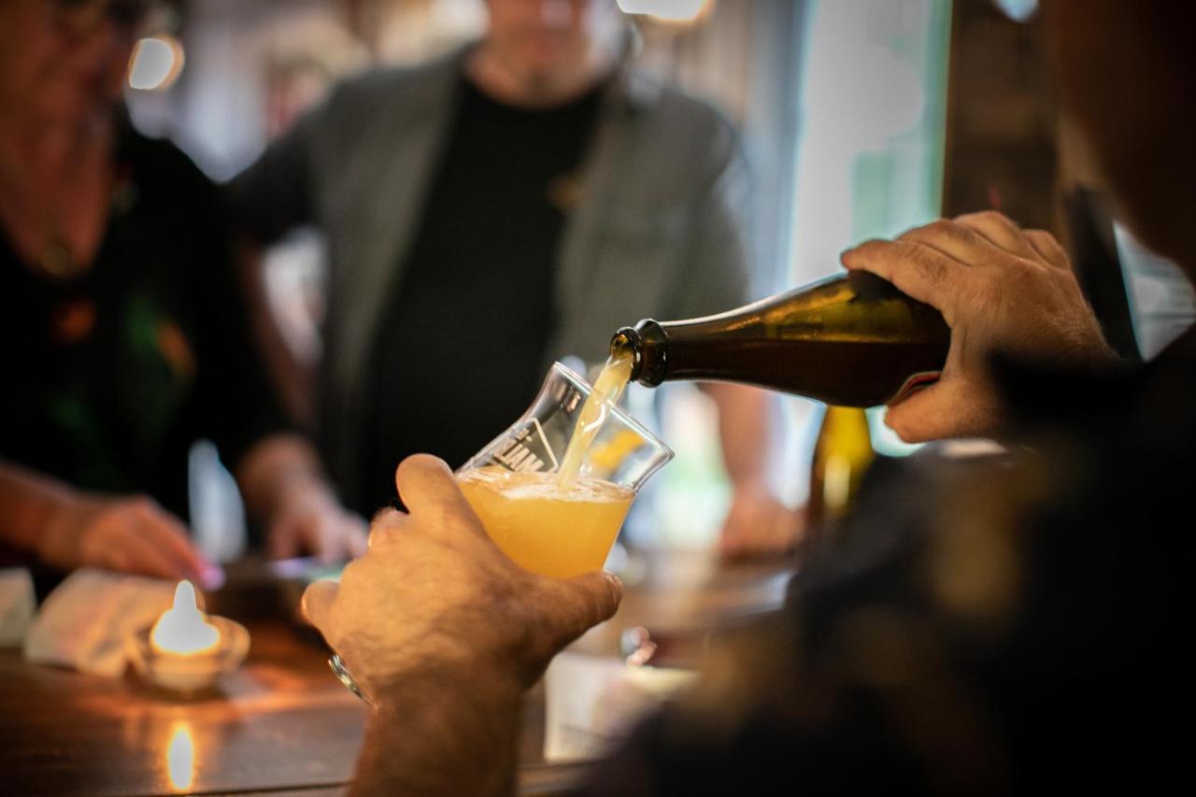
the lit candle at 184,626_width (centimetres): 4.5
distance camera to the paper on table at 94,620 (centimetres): 121.2
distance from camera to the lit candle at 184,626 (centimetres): 116.3
